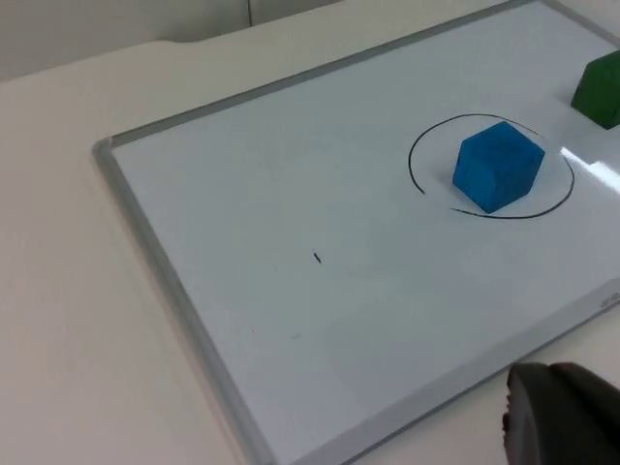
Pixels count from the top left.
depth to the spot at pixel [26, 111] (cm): 62.6
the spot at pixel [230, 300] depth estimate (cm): 46.0
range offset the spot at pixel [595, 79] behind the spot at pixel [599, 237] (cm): 7.6
